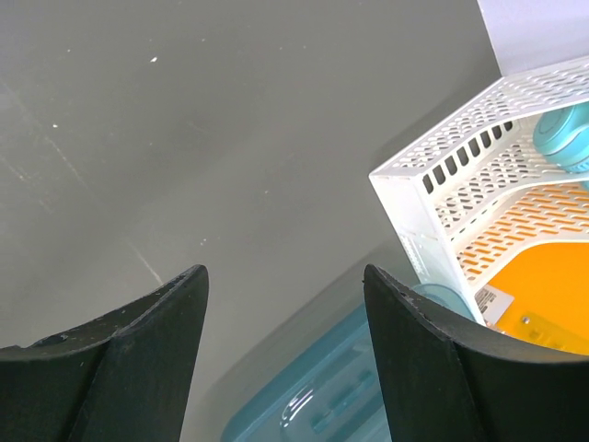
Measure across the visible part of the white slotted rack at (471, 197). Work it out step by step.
True size ≈ 20.1 cm
Edge pixels: (460, 107), (556, 240)
Apparent size = √((556 − 460)² + (240 − 107)²) = 164 px
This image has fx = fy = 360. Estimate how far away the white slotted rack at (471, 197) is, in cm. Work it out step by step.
Distance from the camera = focal length × true size / apparent size = 360 × 20.1 / 164 = 44.1 cm
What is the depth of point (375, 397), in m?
0.49
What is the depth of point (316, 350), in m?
0.44
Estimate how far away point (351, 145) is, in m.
0.43
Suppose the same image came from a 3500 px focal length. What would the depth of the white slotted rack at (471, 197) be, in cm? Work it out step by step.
Distance from the camera = focal length × true size / apparent size = 3500 × 20.1 / 164 = 429.0 cm
